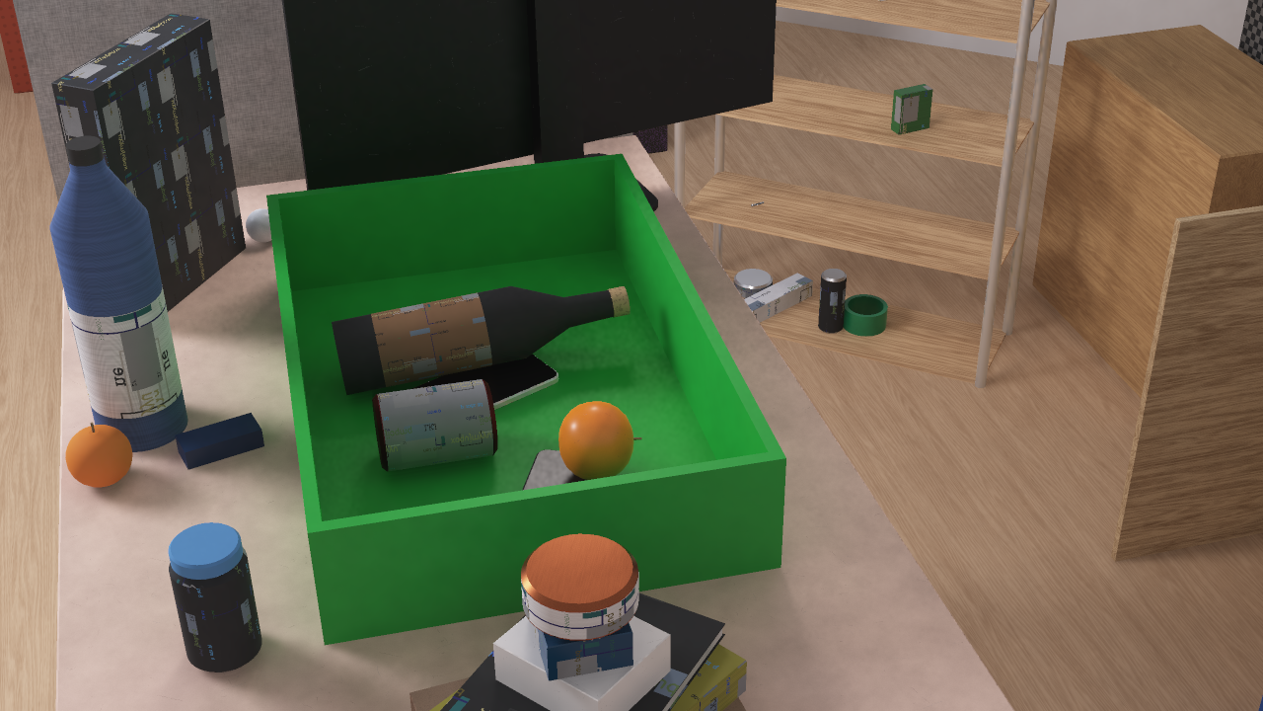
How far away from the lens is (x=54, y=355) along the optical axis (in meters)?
3.47

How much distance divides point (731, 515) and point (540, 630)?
10.70 inches

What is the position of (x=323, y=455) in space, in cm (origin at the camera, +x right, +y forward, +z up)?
(-29.9, 159.6, -9.7)

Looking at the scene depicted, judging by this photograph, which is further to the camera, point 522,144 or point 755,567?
point 522,144

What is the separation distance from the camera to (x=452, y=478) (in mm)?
1563

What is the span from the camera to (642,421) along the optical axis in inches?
64.51

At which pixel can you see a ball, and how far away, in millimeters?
(259, 225), 1933 millimeters

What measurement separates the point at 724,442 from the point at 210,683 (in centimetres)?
50.9

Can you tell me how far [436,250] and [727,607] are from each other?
648 mm

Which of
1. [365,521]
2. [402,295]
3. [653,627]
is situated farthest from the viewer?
[402,295]

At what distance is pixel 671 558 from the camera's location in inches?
55.82

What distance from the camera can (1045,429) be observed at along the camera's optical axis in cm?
320.8

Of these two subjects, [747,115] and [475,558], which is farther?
[747,115]

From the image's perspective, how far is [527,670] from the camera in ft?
3.97

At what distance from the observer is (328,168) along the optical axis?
6.147 ft

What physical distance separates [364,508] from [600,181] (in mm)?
532

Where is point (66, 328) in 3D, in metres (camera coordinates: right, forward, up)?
(-0.618, 1.803, 0.030)

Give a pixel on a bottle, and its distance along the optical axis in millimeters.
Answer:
(116,302), 1519 millimeters

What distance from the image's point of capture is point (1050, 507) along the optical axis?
300.4 cm
